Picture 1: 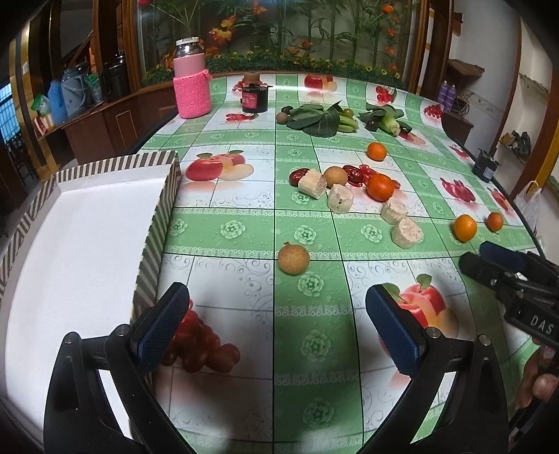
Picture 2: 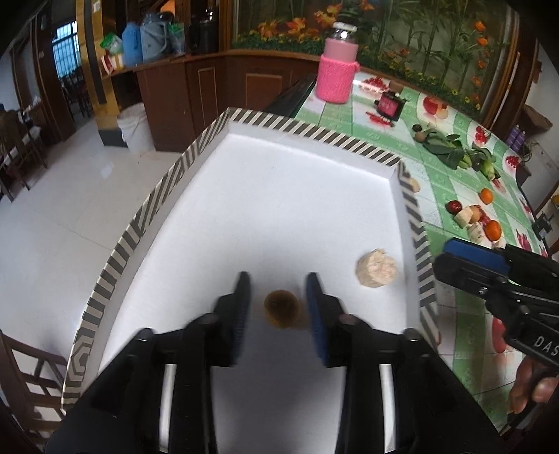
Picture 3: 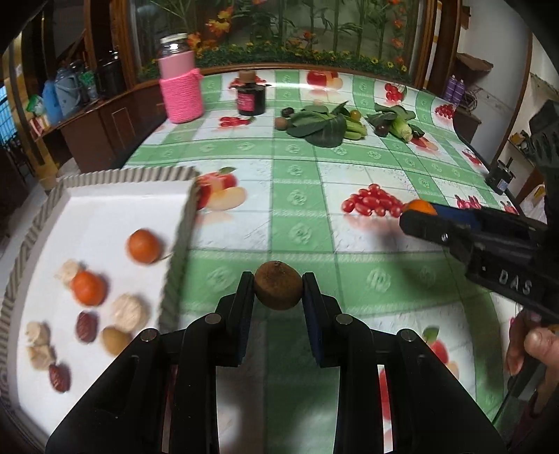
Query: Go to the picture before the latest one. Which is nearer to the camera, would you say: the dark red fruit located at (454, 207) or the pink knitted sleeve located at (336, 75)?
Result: Looking at the dark red fruit located at (454, 207) and the pink knitted sleeve located at (336, 75), the camera sits closer to the dark red fruit.
